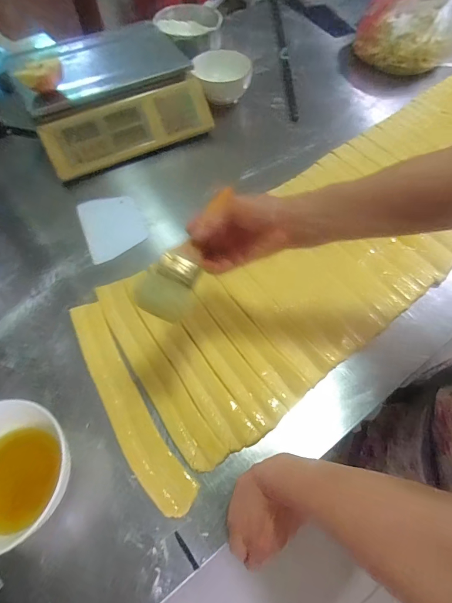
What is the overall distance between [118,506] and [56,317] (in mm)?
293

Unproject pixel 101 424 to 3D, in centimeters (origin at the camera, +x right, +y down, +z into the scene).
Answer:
(-16.4, 16.2, 46.4)

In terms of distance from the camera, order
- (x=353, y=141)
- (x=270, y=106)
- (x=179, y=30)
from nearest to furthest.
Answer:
(x=353, y=141), (x=270, y=106), (x=179, y=30)

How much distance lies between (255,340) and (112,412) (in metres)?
0.219

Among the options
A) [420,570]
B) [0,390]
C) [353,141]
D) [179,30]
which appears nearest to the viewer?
[420,570]

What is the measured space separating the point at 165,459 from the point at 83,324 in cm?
23.9

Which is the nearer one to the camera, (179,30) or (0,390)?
(0,390)

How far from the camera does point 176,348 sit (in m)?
0.507

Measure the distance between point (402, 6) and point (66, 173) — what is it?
0.860 m

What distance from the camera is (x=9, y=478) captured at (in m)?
0.401

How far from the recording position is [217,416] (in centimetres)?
45.8

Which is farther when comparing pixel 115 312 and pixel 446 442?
pixel 115 312

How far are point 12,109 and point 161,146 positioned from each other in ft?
1.358

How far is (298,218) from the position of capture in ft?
1.218

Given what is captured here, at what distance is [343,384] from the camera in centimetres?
48.1

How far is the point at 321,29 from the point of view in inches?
39.79

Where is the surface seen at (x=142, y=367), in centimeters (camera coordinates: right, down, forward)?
(-11.8, 9.2, 49.8)

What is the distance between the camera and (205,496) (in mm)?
414

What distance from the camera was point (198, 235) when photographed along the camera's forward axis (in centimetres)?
38.4

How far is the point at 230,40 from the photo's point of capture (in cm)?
93.3

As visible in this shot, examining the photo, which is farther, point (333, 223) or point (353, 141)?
point (353, 141)

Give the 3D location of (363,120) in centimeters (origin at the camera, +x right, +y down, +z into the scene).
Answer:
(30.7, -40.3, 78.7)

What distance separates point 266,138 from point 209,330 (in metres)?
0.470
